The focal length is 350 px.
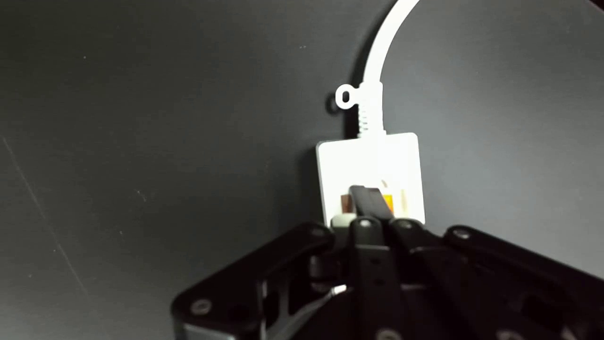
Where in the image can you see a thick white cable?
(380, 47)

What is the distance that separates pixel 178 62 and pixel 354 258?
16.4cm

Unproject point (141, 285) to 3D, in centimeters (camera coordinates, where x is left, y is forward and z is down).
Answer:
(10.1, 21.6, 7.1)

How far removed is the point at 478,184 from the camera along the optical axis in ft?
0.688

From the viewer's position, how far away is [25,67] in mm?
205

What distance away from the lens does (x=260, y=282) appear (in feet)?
0.309

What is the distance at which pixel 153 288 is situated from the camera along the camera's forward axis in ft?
0.710

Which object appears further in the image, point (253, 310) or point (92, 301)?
point (92, 301)

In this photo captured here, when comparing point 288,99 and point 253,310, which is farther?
point 288,99

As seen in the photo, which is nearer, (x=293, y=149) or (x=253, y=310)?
(x=253, y=310)

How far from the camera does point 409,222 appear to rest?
12.9 centimetres

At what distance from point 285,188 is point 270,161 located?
18 mm

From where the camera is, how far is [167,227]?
0.698 feet

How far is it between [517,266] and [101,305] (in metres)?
0.229

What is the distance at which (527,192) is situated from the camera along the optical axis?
210 millimetres

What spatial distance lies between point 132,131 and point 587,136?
272 millimetres

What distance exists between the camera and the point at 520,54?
0.665ft

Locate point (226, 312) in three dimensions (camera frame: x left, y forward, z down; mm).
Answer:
(19, 85, 34)

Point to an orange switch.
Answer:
(388, 202)
